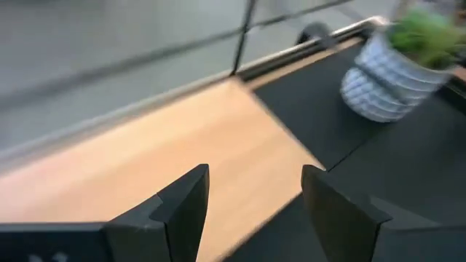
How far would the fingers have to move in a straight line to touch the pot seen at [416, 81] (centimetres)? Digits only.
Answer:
36.7
